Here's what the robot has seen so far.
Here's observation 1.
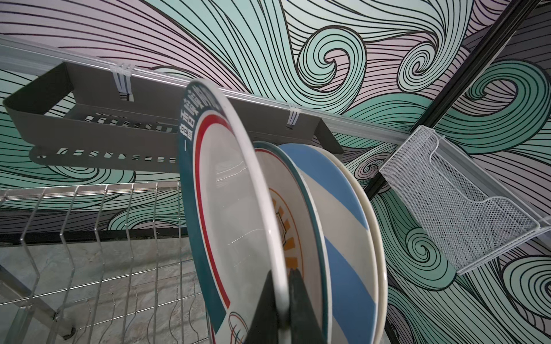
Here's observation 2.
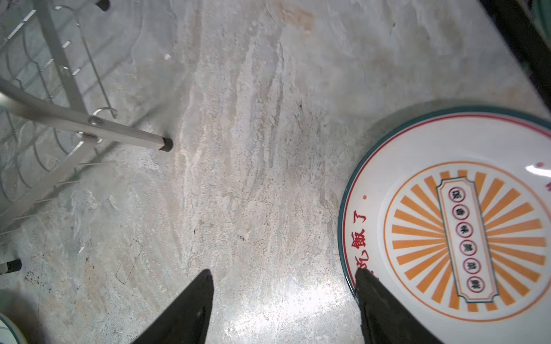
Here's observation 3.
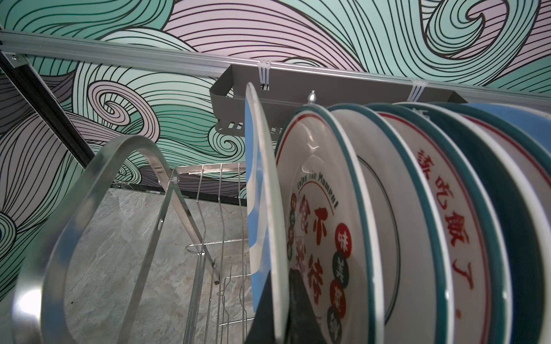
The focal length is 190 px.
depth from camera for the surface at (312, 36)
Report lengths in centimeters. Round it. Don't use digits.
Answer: Thirty-four centimetres
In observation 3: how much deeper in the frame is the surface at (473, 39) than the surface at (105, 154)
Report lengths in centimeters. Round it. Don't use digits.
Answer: Eighteen centimetres
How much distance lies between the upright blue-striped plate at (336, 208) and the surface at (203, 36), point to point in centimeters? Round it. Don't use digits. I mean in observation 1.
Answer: Thirty-two centimetres
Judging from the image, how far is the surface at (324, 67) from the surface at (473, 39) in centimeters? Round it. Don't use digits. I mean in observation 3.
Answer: Twenty-four centimetres
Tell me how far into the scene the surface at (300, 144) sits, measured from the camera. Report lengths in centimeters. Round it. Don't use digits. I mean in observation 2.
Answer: Twenty-one centimetres
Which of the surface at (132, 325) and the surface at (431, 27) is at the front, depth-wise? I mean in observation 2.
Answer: The surface at (431, 27)
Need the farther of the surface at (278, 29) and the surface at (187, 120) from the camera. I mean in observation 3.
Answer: The surface at (187, 120)
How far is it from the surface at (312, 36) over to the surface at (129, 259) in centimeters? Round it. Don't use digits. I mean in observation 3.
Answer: Sixty-two centimetres
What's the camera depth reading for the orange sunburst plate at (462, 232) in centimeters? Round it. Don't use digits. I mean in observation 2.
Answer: Seventeen centimetres
